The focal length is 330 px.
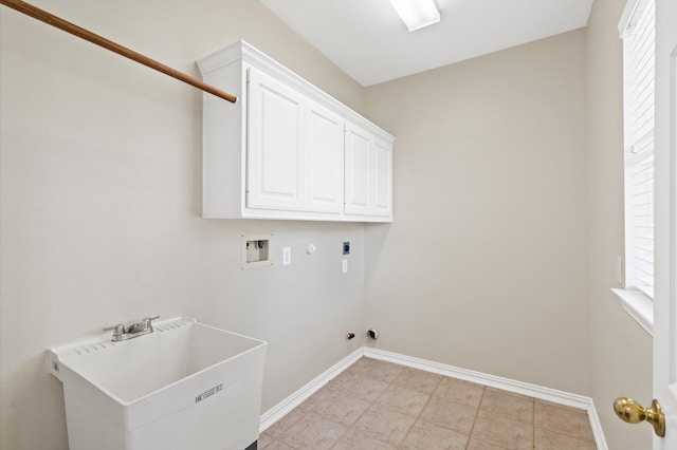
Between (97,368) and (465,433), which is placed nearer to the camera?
(97,368)

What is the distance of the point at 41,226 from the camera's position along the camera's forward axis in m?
1.19

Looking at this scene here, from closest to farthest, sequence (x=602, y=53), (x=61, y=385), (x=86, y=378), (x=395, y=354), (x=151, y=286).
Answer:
(x=86, y=378)
(x=61, y=385)
(x=151, y=286)
(x=602, y=53)
(x=395, y=354)

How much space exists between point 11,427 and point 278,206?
1.30 metres

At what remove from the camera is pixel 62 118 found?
124cm

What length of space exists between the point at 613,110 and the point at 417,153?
1.51 metres

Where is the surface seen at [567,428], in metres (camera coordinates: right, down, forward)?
(1.47, 1.31, 2.09)

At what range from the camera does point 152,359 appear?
55.9 inches

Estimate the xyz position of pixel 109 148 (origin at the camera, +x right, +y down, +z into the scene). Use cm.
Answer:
(-96, -32, 137)

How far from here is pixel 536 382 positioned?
2484 millimetres

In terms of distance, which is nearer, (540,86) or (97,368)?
(97,368)

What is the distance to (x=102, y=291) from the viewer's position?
1.35 m

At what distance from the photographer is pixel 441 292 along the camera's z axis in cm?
286

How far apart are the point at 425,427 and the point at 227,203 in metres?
1.86

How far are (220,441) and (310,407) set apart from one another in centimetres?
129

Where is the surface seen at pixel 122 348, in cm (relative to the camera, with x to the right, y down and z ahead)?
(-87, 50, 131)

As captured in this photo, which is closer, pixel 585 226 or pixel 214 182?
pixel 214 182

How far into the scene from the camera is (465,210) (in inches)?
108

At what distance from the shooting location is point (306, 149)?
2.00 metres

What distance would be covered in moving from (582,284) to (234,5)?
2954 millimetres

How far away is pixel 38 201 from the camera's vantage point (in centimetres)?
118

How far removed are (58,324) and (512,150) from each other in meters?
2.94

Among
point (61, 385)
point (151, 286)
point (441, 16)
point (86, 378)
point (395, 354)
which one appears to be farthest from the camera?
point (395, 354)
